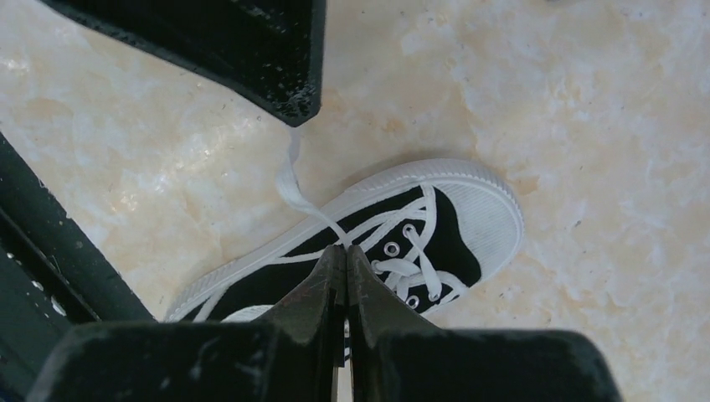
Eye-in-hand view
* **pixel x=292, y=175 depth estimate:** 24 cm
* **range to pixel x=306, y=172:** 24 cm
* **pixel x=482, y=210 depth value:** 22 cm
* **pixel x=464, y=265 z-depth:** 23 cm
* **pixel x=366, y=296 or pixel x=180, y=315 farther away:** Pixel x=180, y=315
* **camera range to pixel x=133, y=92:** 22 cm
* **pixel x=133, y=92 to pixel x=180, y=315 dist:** 14 cm
